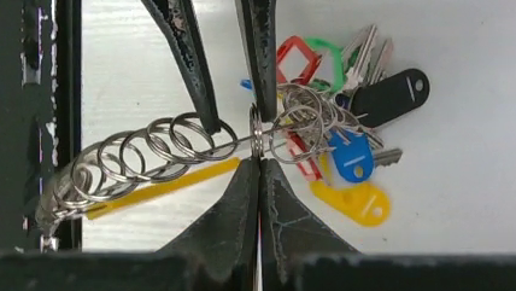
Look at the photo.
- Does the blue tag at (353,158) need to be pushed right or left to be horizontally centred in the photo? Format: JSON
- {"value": "left"}
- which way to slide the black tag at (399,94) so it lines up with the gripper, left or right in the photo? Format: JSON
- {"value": "left"}
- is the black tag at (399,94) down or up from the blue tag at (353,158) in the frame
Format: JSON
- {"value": "up"}
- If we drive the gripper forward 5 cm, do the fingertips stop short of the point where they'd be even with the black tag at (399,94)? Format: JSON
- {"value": true}
